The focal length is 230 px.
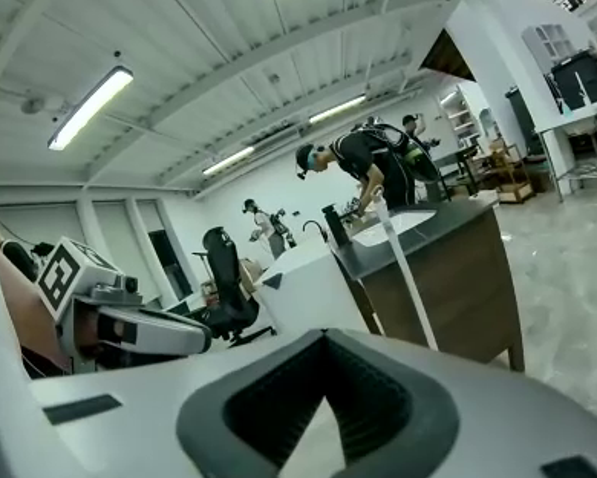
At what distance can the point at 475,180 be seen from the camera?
256.2 cm

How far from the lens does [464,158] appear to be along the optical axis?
251.0cm

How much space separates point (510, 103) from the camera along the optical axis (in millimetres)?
1921

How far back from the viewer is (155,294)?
3.79m

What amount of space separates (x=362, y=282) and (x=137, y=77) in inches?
108.82

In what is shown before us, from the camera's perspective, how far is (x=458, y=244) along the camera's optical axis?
22.30 inches

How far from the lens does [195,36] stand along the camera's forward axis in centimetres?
164.0

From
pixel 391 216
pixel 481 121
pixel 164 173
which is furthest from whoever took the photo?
pixel 164 173

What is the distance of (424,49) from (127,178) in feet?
17.84

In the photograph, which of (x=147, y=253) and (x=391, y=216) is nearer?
(x=391, y=216)

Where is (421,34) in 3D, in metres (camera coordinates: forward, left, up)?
(2.382, -1.771, 3.050)

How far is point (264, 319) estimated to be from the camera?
2.51 meters

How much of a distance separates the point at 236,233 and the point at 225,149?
5.635 feet

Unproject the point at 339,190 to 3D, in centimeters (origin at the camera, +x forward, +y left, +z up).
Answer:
(438.2, -78.3, 93.5)

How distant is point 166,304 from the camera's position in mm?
3890

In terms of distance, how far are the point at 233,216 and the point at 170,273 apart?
5.518 feet

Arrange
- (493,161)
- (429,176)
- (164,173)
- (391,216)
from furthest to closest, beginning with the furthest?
(164,173), (493,161), (429,176), (391,216)

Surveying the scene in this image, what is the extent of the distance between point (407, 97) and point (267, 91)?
2.88 meters

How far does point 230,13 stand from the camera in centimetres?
152.6

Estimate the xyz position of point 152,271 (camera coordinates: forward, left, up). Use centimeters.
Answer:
(384.5, 258.7, -61.1)

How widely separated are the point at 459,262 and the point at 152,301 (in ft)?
14.66

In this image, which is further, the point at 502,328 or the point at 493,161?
the point at 493,161

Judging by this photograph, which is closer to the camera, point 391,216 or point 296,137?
point 391,216
